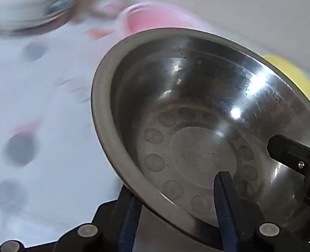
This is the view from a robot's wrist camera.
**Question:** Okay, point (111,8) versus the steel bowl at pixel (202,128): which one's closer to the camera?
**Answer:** Closer: the steel bowl at pixel (202,128)

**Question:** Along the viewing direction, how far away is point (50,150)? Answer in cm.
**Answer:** Approximately 22.0 cm.

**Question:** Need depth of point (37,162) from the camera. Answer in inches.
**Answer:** Maybe 8.3 in.

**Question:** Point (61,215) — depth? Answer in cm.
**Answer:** Roughly 19.2 cm from the viewpoint.

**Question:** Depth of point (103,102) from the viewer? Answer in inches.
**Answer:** 4.9 in, roughly.

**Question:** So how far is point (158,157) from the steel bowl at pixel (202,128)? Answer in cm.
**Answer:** Best guess: 4.0 cm.

